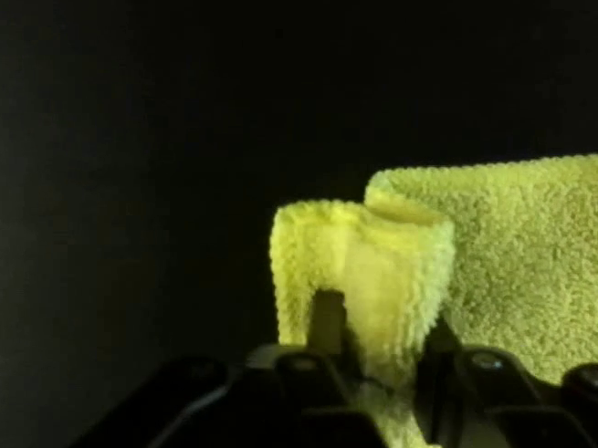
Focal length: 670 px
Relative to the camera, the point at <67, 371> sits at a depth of 6.6in.
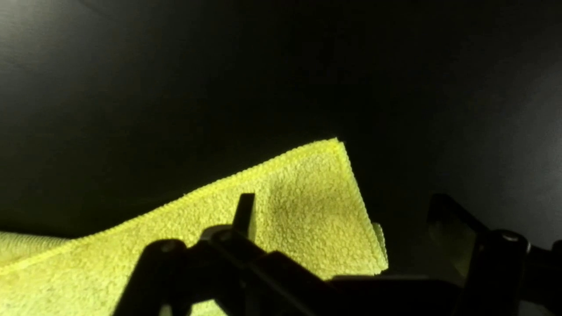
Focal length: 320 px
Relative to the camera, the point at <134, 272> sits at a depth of 3.8in.
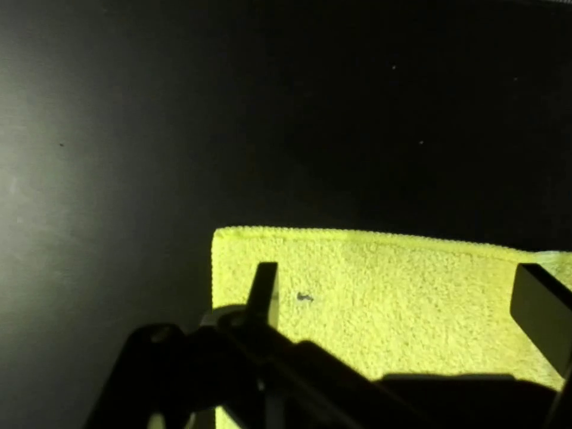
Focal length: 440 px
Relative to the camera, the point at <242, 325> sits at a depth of 4.5in.
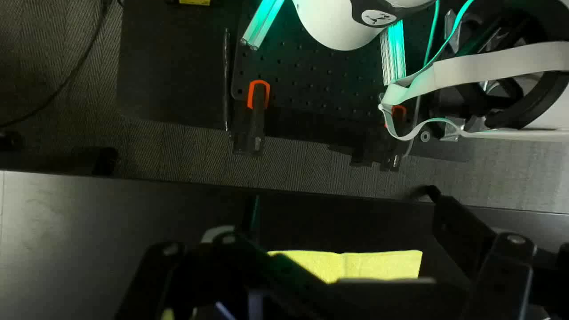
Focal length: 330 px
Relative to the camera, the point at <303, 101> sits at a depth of 20.3in.
